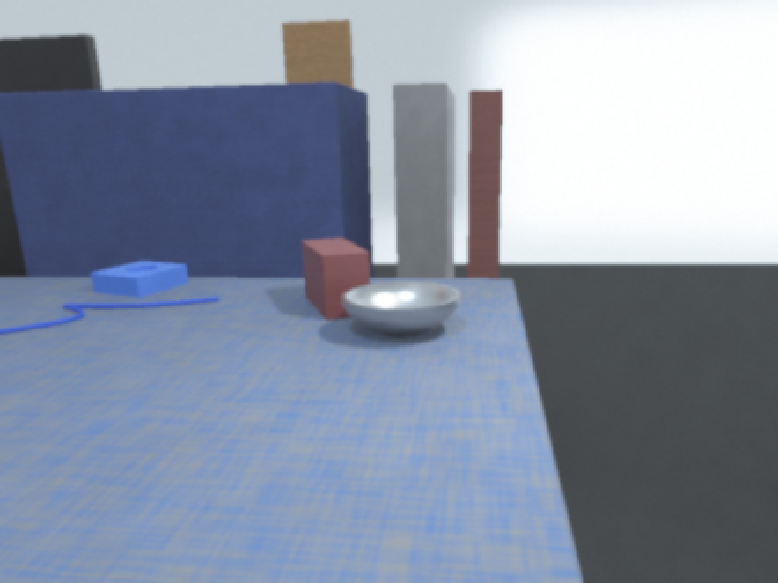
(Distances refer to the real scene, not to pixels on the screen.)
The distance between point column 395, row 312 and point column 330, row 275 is 0.10 meters.
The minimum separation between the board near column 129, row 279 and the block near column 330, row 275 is 0.15 meters.
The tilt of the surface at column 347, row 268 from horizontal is 90 deg.
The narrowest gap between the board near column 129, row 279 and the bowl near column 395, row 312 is 0.24 meters.
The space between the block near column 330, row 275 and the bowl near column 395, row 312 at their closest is 0.01 meters.
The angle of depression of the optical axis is 13 deg.
